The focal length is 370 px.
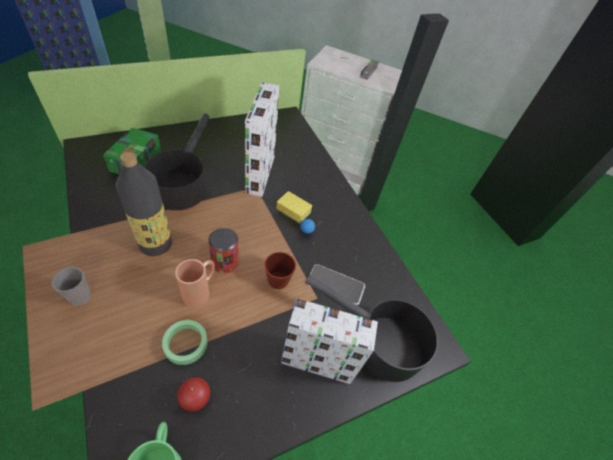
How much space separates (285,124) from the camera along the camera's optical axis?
1451 millimetres

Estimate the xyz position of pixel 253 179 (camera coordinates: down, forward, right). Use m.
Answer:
(-0.157, 1.139, -0.164)

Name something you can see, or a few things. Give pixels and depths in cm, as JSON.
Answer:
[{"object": "sponge", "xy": [293, 207], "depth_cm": 112.8}, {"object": "pot", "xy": [180, 173], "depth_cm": 120.8}, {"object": "box", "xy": [134, 144], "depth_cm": 117.4}, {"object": "can", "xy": [224, 249], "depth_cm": 91.8}]

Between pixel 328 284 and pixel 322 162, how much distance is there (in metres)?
0.510

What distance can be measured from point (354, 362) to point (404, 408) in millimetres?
1175

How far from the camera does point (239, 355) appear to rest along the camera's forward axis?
2.849 feet

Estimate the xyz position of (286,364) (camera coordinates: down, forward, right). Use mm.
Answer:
(315, 867, -47)

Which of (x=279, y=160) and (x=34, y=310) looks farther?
(x=279, y=160)

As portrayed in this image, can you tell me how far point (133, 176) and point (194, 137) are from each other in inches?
15.91

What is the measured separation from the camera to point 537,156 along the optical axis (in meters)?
2.182

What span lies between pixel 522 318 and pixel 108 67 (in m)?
2.313

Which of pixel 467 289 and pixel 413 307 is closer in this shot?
pixel 413 307

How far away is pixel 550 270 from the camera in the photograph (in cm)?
236.6

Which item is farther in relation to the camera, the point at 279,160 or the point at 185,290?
the point at 279,160

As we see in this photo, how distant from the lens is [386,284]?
1043mm

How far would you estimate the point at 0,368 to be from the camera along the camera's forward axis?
5.330 ft

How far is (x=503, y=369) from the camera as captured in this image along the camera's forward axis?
6.255 feet

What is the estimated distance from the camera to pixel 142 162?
117.7cm
